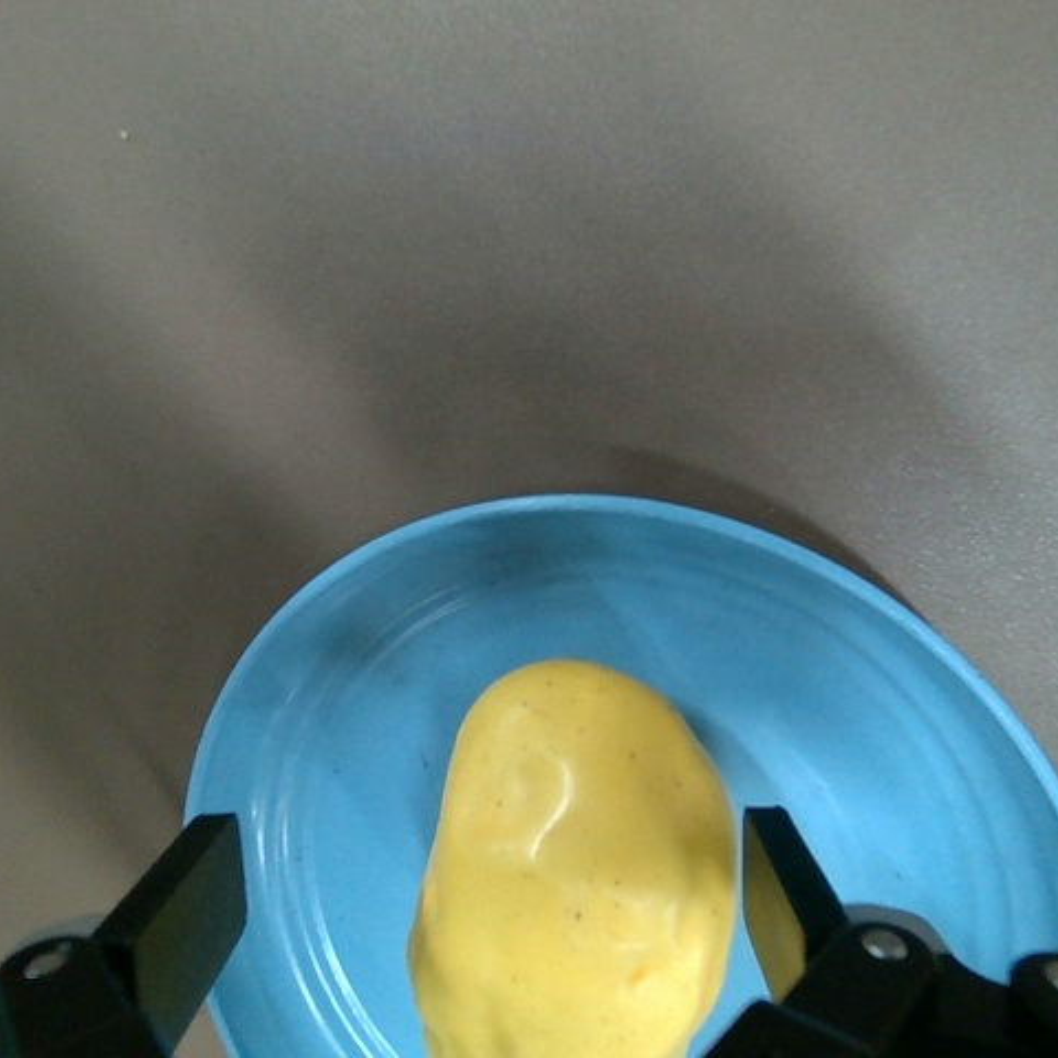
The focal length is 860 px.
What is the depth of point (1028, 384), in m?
0.157
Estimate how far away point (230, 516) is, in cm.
21.0
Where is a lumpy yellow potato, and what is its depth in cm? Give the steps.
Position in the image: (571, 867)
Edges: (430, 859), (735, 859)
Apparent size = 735 - 430 = 305 px
Actual size ≈ 5.4 cm
Distance from the camera = focal length · actual size / apparent size = 860 · 5.4 / 305 = 15.2 cm
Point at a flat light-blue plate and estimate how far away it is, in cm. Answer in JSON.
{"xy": [898, 686], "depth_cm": 16.1}
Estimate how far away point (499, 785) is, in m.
0.146
